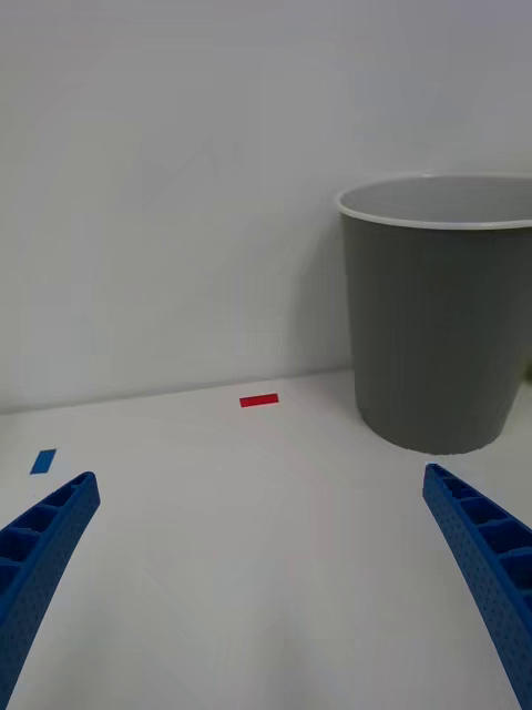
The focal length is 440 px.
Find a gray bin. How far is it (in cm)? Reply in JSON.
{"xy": [438, 315], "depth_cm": 34.1}
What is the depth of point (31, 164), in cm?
40.6
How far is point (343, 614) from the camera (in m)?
0.30
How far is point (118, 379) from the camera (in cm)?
54.1
